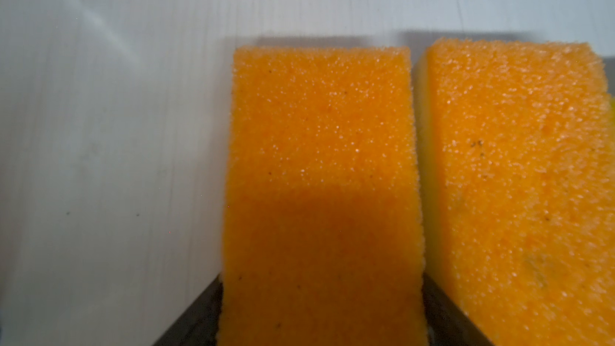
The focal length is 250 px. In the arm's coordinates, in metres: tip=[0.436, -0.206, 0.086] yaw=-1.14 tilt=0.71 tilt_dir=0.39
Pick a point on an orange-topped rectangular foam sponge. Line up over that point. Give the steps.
Orange-topped rectangular foam sponge: at (322, 158)
Where the gripper would land: (320, 289)
Offset right in the picture ~ 0.000 m
Offset up in the picture ~ 0.044 m
Picture right, in the arm's axes = (cos(yaw), sin(yaw)) = (cos(-1.14), sin(-1.14)) = (0.418, -0.909)
Picture up, in the arm's axes = (-sin(yaw), cos(yaw)) = (0.909, 0.418)
Move = offset right * picture right + offset up * picture up = 0.000 * (0.418, -0.909) + 0.044 * (0.909, 0.418) = (0.040, 0.018) m
New position = tip + move = (0.436, -0.206) + (0.040, 0.018) = (0.476, -0.188) m
Distance to move = sqrt(0.040**2 + 0.018**2) = 0.044 m
Lined up to begin with (within 0.02 m)? 0.044 >= 0.02, so no
